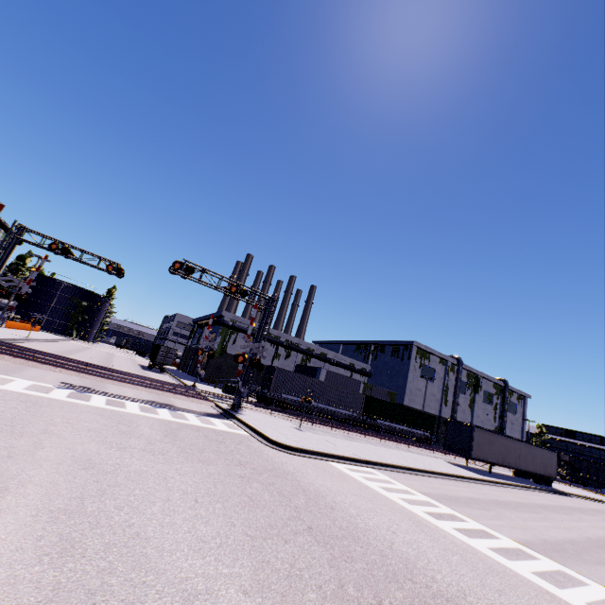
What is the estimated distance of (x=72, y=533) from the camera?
166 inches

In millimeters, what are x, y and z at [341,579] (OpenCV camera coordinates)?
(639, 4518, 4926)

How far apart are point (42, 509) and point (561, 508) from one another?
94.5ft

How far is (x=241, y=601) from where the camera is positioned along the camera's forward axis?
3838 mm

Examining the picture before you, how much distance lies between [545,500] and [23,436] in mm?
30636

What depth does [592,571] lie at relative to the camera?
29.2ft

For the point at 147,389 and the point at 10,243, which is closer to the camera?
the point at 147,389

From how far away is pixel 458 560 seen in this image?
277 inches

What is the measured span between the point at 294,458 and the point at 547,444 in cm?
7825

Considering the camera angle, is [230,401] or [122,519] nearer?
[122,519]

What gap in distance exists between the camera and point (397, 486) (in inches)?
509

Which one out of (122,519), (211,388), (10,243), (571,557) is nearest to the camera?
(122,519)

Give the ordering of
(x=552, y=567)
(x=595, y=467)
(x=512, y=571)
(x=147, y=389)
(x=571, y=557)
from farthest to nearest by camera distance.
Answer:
(x=595, y=467) → (x=147, y=389) → (x=571, y=557) → (x=552, y=567) → (x=512, y=571)

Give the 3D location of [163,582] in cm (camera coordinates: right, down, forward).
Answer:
(-174, 351, 378)

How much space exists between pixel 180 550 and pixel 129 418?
858cm

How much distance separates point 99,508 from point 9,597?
6.91ft

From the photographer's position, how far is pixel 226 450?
1091 cm

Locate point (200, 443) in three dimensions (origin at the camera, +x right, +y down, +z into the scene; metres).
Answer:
(-3.63, 5.06, 10.82)

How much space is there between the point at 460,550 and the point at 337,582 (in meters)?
4.82

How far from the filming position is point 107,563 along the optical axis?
151 inches

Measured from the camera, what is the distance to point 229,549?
16.0 feet

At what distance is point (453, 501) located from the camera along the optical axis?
1302 cm

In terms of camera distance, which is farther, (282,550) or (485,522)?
(485,522)
